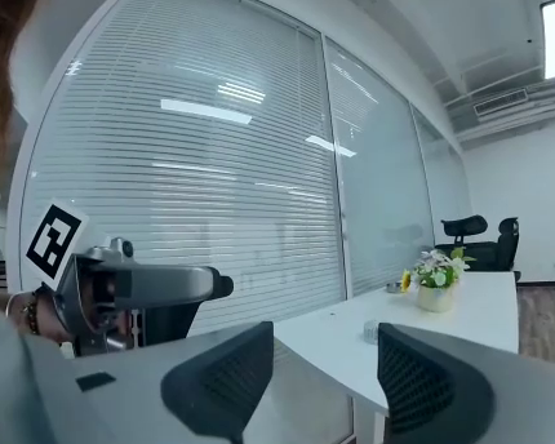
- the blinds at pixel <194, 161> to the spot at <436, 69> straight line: 337.4 cm.
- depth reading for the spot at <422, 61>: 174.0 cm.
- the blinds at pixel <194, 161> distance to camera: 59.1 cm.
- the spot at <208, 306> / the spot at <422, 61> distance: 345.6 cm.
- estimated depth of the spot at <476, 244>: 87.0 cm.
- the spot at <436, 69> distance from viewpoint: 176.0 cm.
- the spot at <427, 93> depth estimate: 185.1 cm.
